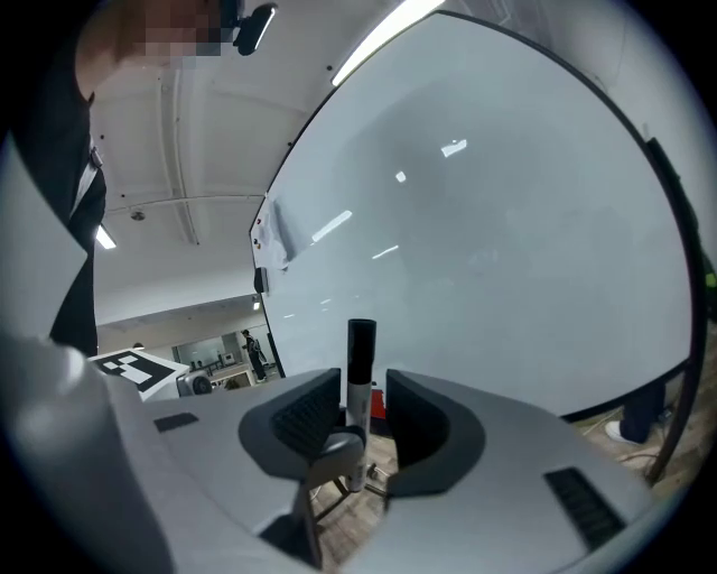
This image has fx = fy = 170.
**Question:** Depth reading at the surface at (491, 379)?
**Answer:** That's 20.1 cm.

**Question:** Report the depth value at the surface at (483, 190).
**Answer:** The camera is 18.8 cm from the surface at (483, 190).

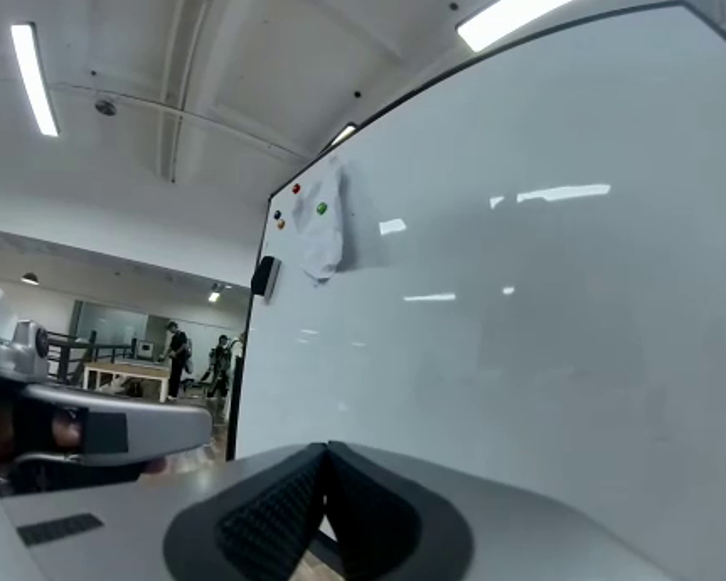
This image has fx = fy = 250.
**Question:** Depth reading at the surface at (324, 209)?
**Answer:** That's 59.4 cm.

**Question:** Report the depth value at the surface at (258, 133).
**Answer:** The camera is 233.1 cm from the surface at (258, 133).

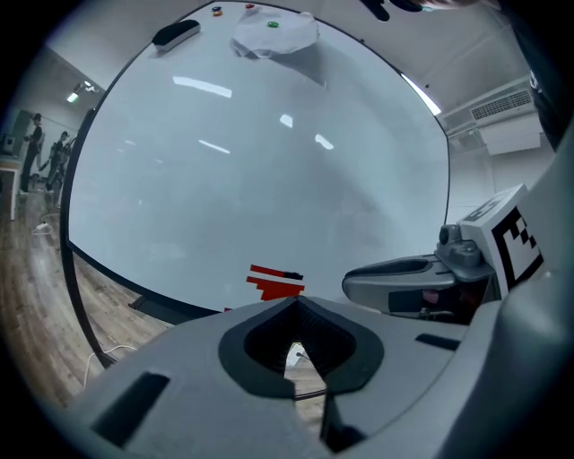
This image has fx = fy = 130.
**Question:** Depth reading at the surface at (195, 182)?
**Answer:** That's 16.9 cm.

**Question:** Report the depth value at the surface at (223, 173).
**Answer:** The camera is 17.9 cm from the surface at (223, 173).

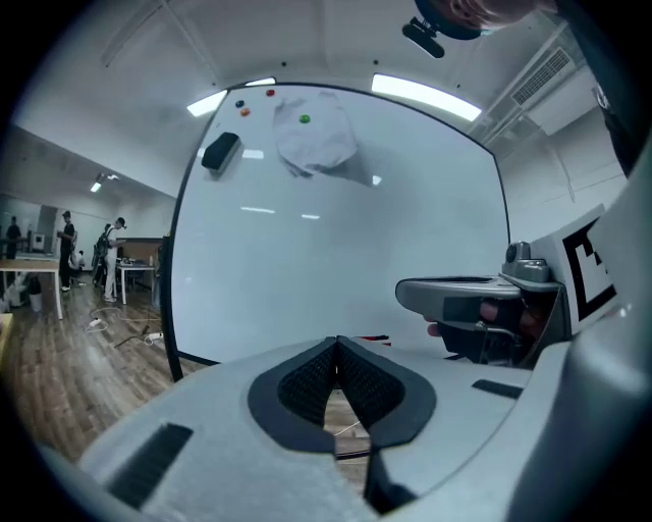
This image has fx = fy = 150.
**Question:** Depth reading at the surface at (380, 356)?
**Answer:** That's 8.3 cm.

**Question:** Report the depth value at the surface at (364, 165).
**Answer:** The camera is 36.2 cm from the surface at (364, 165).

